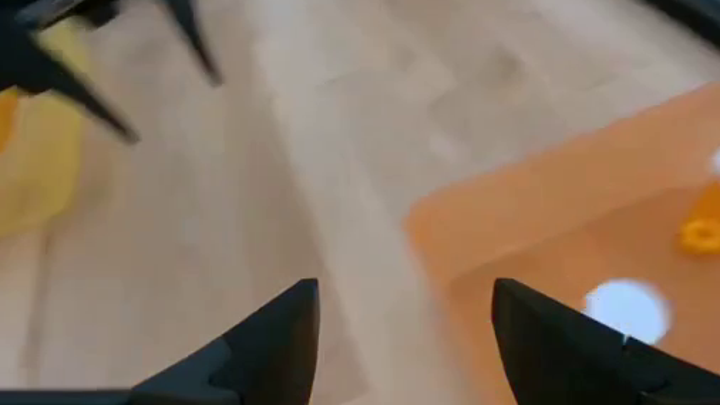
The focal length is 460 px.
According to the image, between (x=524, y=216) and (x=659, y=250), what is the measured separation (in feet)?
0.236

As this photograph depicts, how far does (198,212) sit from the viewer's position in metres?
0.322

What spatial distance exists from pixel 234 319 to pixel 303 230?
0.223ft

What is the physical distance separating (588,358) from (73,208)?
0.383 m

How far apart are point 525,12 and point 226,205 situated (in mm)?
285

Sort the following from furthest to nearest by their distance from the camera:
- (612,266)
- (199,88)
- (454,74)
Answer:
1. (199,88)
2. (454,74)
3. (612,266)

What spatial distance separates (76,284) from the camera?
0.306 meters

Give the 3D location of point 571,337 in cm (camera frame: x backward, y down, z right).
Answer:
(-7.3, 2.2, 3.4)

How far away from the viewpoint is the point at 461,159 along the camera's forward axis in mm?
302

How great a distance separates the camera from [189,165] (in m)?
0.355

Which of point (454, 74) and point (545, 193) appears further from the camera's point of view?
point (454, 74)

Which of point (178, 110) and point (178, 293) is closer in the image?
point (178, 293)

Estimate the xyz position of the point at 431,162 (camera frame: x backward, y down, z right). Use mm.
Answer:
(-306, -26, 47)

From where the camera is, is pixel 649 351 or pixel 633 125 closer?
pixel 649 351

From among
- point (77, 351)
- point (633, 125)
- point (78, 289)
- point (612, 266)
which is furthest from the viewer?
point (78, 289)

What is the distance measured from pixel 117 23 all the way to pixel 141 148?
241 millimetres

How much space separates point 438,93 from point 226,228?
0.181m

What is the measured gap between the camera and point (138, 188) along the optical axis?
0.351 m

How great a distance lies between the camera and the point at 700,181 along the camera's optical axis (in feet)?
0.841

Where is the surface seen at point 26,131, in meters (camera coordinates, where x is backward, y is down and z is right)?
(-0.325, -0.050, -0.236)

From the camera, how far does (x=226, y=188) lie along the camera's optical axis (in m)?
0.331

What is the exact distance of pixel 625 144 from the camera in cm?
22.0

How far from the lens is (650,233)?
0.243m
